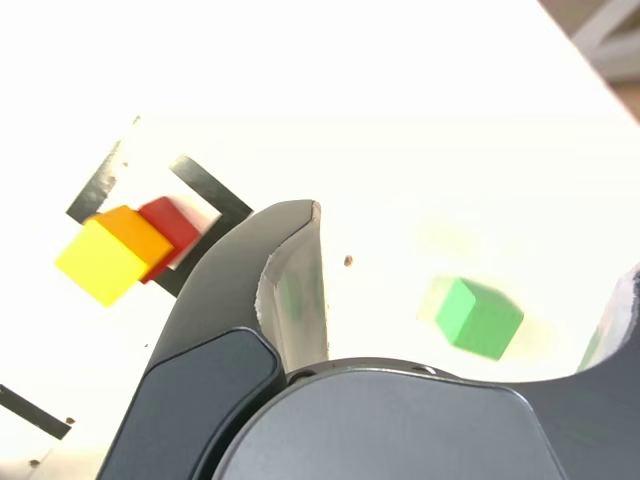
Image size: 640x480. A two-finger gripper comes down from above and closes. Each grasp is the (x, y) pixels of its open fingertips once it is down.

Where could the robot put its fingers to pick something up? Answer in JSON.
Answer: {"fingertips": [[95, 199], [146, 295]]}

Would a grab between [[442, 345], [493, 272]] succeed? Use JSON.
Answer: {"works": true}

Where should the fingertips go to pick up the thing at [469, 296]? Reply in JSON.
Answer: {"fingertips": [[425, 333], [517, 280]]}

